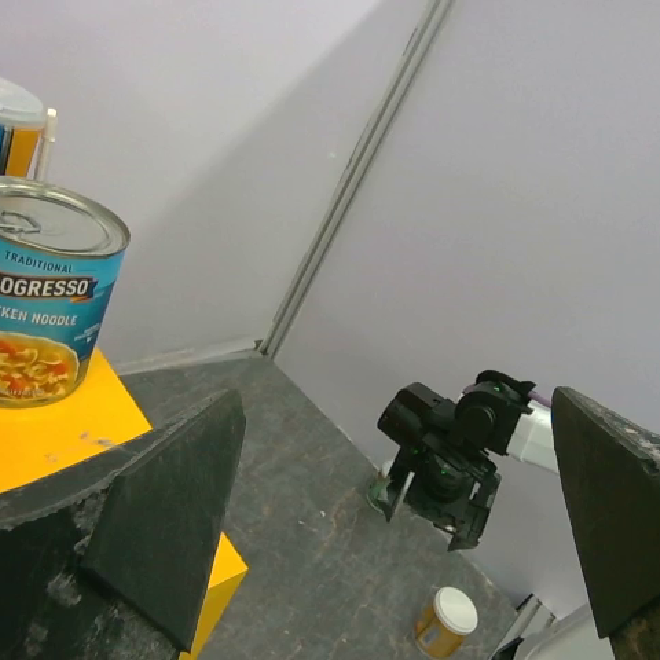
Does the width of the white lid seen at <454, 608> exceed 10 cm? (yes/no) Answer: No
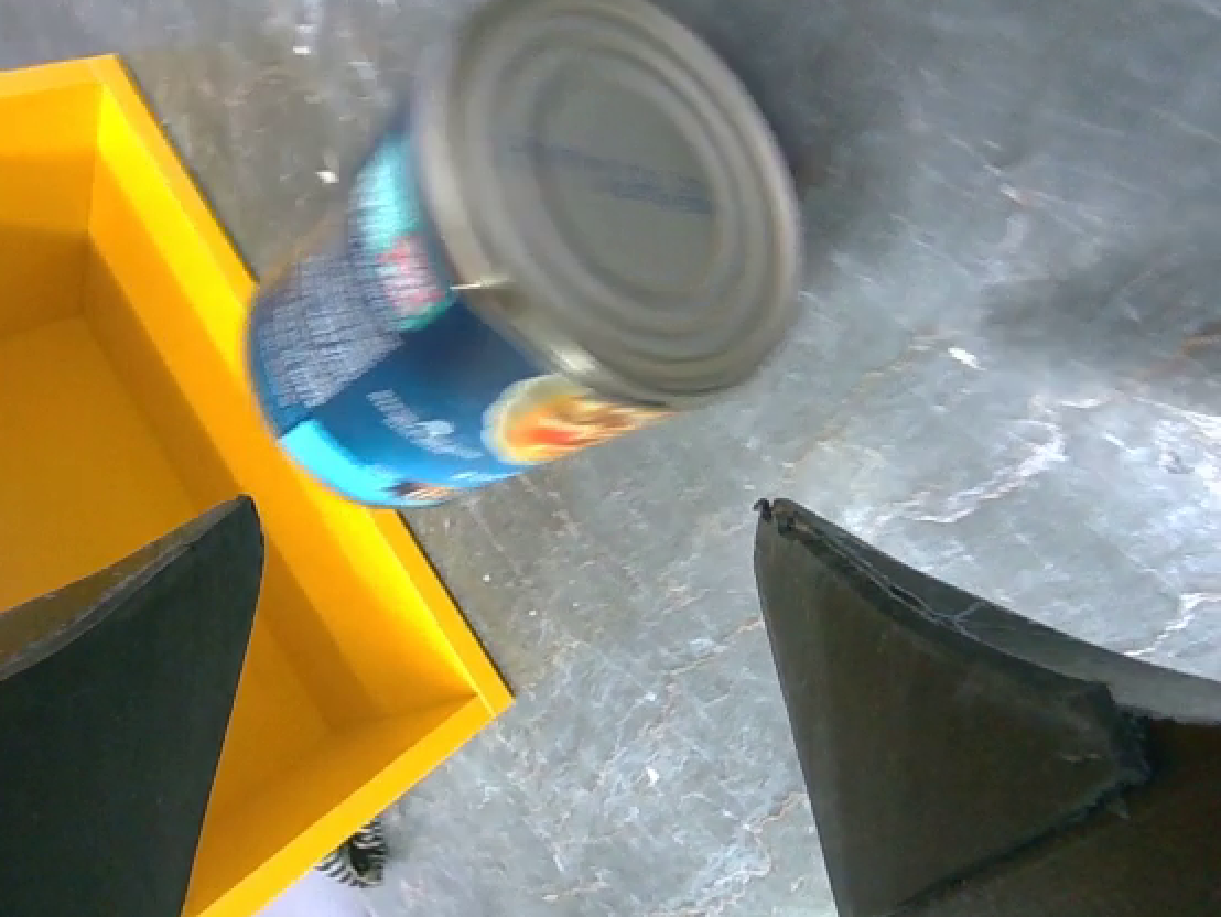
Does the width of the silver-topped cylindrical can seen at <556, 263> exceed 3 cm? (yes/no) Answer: Yes
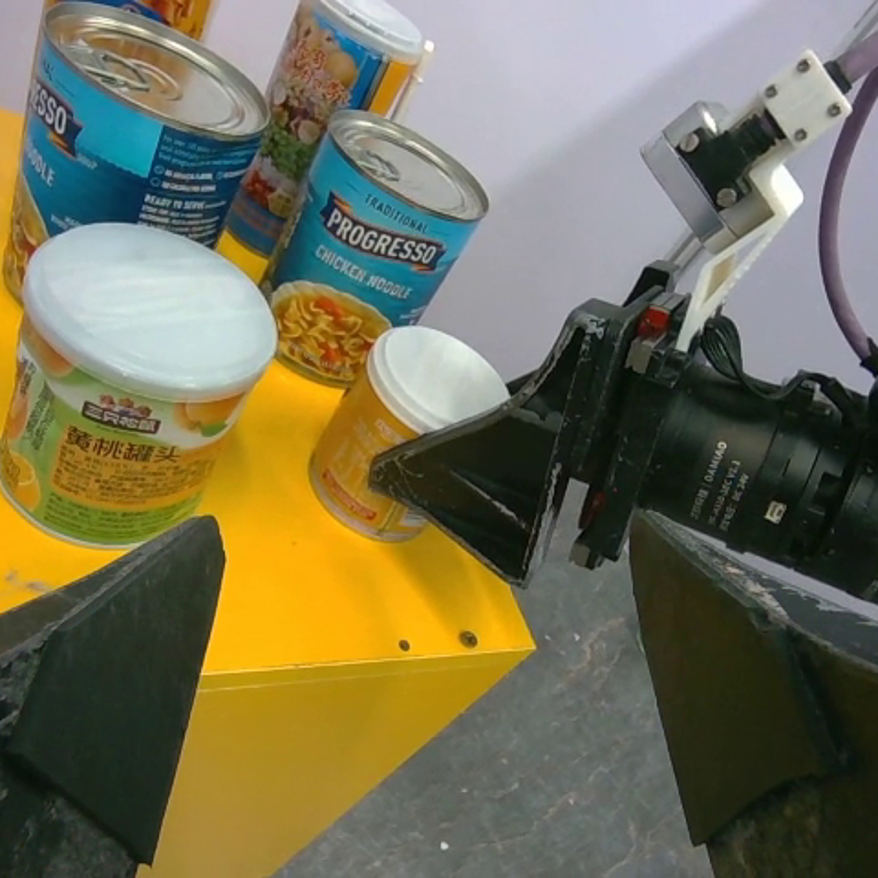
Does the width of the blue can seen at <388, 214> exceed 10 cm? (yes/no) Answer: No
